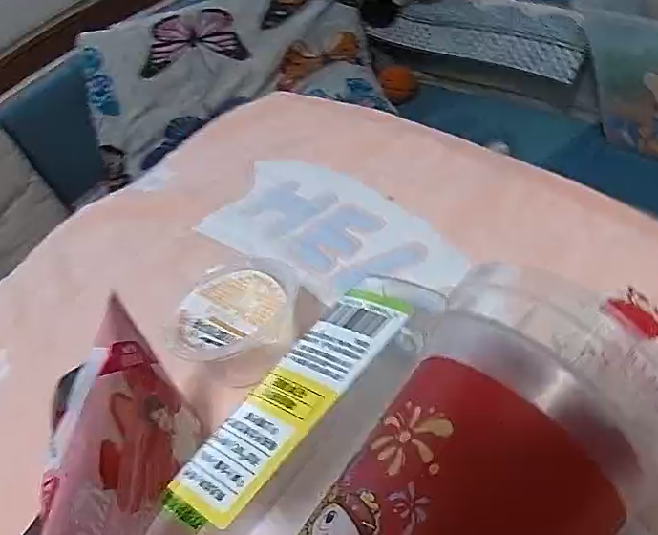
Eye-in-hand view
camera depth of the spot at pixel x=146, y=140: 1.065 m
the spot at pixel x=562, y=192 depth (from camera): 0.312 m
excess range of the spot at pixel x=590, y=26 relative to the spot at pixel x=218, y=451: 0.587 m
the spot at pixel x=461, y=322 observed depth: 0.155 m
